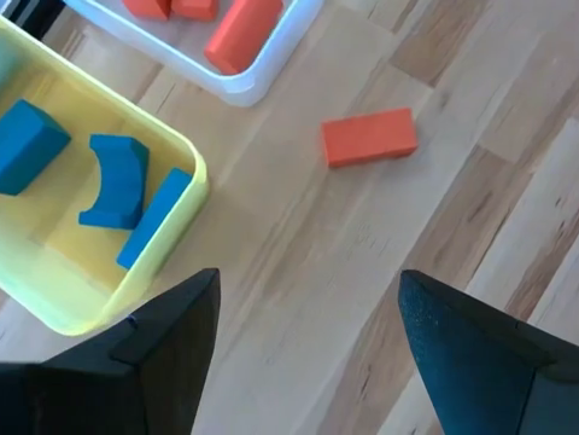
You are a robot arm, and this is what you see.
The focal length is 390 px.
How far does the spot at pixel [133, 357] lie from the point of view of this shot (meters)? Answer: approximately 0.060 m
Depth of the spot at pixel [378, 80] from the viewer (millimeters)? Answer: approximately 279 mm
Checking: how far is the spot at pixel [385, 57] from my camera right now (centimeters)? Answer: approximately 28.1 cm
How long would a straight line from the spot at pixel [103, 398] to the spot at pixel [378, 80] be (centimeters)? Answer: approximately 27.5 cm
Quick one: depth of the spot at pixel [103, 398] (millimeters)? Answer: approximately 48 mm
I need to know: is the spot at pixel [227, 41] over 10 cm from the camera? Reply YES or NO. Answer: YES
